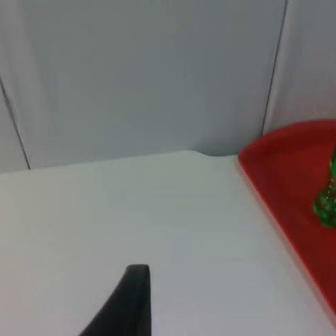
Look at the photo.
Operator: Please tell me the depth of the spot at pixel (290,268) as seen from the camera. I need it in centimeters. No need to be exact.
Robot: ~55cm
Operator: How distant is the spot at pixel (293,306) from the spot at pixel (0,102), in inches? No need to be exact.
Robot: ~18in
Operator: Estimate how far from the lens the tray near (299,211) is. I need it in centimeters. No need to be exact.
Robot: ~62cm
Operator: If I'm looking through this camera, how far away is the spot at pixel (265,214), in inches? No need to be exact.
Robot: ~24in
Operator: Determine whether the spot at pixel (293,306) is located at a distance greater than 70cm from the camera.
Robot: no
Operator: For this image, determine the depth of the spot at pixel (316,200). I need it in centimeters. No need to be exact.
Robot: ~62cm
